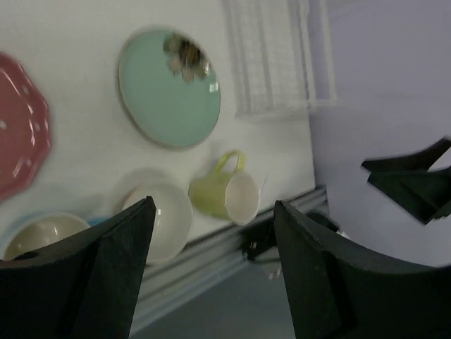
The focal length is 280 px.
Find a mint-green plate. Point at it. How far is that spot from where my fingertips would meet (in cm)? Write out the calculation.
Where the fingertips would meet: at (213, 204), depth ≈ 14.9 cm
Mint-green plate: at (176, 112), depth ≈ 49.8 cm
Ahead = object depth − fingertip depth = 49.8 − 14.9 = 34.9 cm
Right of the fingertips ≈ -8.1 cm
Down from the fingertips ≈ -12.3 cm
Straight-line distance = √(ahead² + right² + down²) = √(34.9² + (-8.1)² + (-12.3)²) = 37.9 cm
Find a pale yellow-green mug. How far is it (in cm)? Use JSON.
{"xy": [218, 192], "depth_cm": 42.9}
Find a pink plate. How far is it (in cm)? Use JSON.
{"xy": [24, 109], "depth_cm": 33.1}
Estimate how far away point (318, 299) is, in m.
0.082
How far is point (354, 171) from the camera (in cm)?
79.1
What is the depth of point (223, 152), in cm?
57.9
